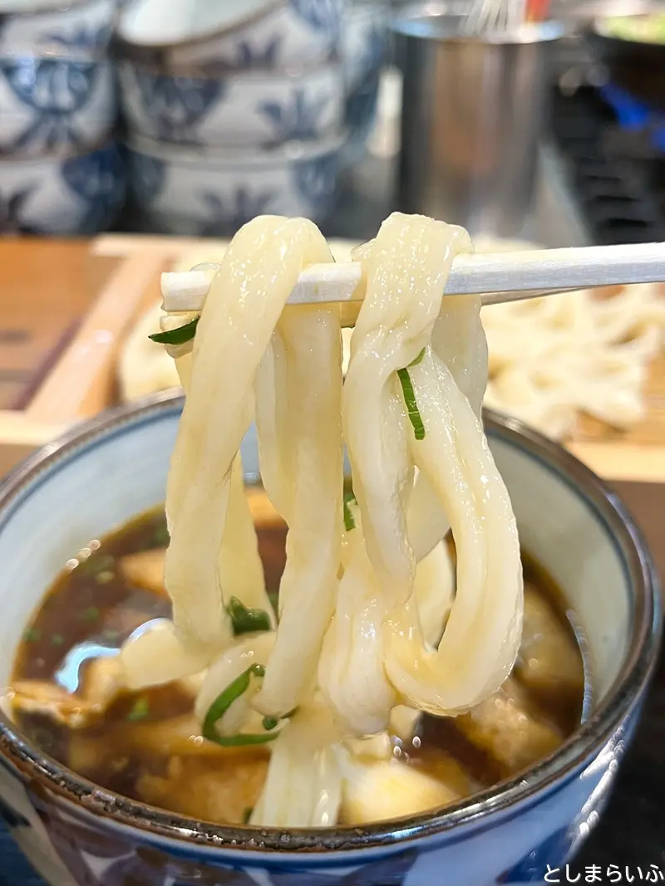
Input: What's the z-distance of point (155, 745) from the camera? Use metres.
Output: 0.427 metres
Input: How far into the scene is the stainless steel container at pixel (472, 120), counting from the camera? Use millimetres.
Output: 773 millimetres
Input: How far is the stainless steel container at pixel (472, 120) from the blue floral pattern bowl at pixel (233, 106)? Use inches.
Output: 6.5 inches
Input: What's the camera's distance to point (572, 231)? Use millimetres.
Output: 767 millimetres
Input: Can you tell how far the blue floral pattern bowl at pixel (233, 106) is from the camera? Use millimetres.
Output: 690 millimetres
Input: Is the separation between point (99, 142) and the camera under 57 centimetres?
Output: no
